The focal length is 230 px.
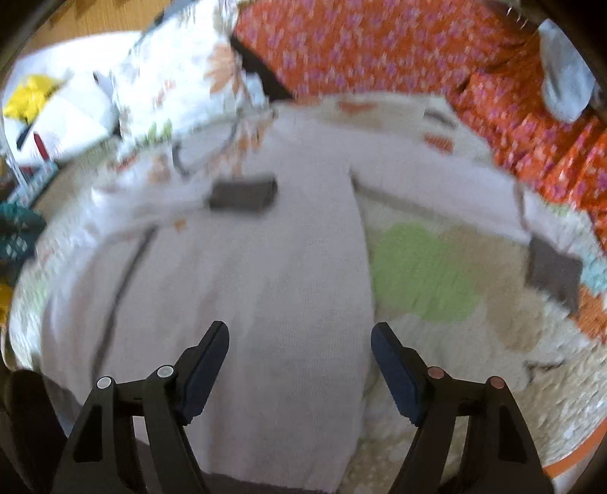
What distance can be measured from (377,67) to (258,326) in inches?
23.43

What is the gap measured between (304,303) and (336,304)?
2.2 centimetres

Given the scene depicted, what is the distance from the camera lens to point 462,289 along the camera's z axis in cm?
14.6

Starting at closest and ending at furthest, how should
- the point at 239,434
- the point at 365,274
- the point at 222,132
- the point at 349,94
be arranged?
the point at 239,434 → the point at 365,274 → the point at 222,132 → the point at 349,94

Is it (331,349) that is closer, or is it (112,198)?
(331,349)

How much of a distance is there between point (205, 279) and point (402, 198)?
0.657ft

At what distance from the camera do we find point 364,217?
20.5 centimetres

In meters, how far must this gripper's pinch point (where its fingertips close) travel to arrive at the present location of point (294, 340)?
0.02

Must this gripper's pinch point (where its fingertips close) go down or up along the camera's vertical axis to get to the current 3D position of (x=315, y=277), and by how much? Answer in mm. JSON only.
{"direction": "up", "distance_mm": 25}

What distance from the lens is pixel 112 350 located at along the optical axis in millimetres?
144

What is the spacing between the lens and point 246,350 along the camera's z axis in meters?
0.14

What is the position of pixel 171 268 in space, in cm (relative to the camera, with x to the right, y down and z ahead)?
(-11.6, 0.7, 18.8)

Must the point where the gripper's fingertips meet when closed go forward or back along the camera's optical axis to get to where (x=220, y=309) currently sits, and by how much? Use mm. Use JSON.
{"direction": "forward", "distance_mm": 29}

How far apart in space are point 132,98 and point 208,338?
2.276 feet

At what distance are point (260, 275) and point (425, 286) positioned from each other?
4.86 inches

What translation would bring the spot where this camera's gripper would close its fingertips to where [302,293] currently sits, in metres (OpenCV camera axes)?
(0.000, -0.015, 0.030)

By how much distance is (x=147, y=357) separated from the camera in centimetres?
13.9

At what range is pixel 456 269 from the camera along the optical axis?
158 millimetres

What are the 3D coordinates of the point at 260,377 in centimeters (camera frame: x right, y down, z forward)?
(-2.4, 7.1, 12.9)

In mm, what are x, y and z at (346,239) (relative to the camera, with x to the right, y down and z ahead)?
(37, -18, 182)

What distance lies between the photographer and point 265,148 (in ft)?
0.94

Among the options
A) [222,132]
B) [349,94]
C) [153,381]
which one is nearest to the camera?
[153,381]

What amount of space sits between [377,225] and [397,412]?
0.15 m

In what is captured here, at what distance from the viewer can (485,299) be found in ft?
0.45

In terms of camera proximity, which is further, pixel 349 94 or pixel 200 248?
pixel 349 94

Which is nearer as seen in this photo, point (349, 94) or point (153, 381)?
point (153, 381)

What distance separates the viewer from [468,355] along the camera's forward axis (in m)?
0.12
